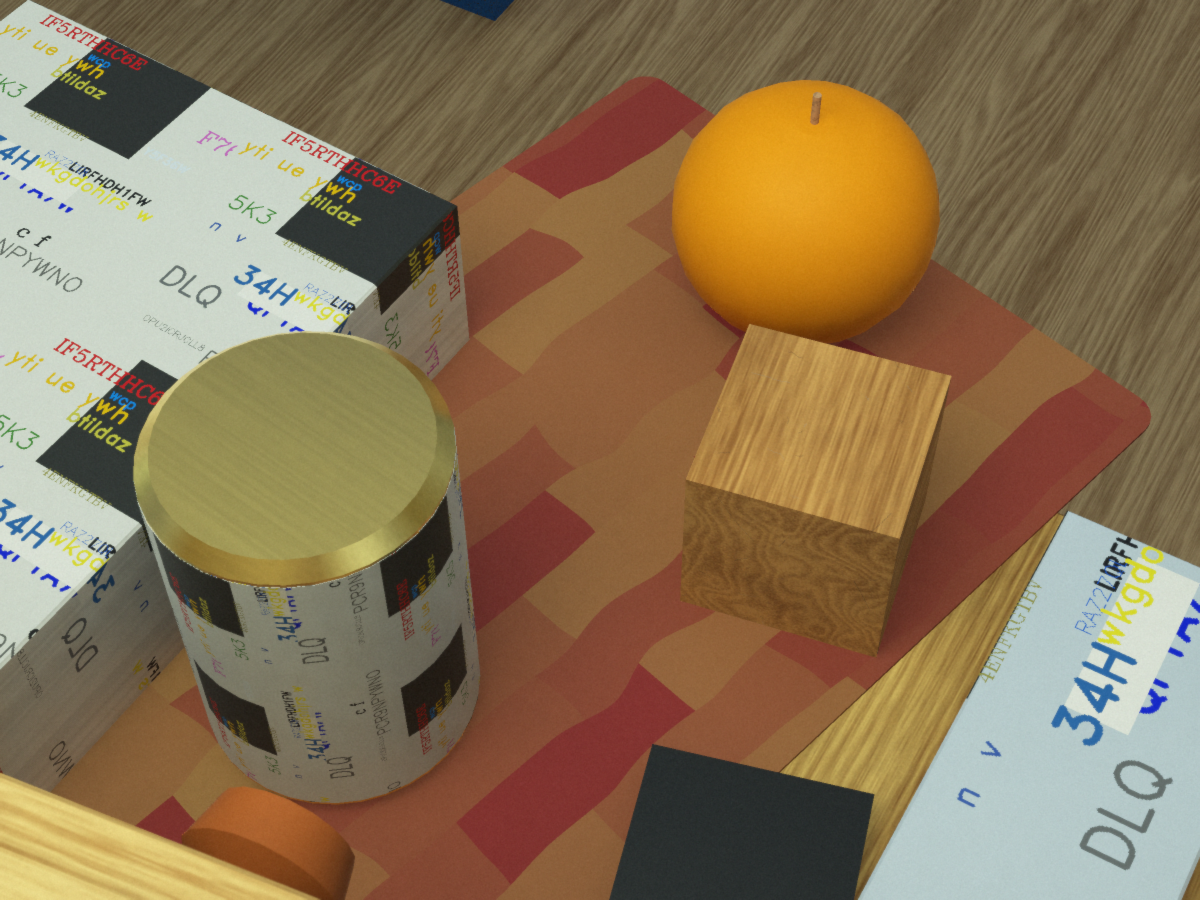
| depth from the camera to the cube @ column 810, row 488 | 504 mm |
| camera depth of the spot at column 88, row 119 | 586 mm |
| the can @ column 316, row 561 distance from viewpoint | 428 mm |
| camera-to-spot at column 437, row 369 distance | 600 mm |
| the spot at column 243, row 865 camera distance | 297 mm |
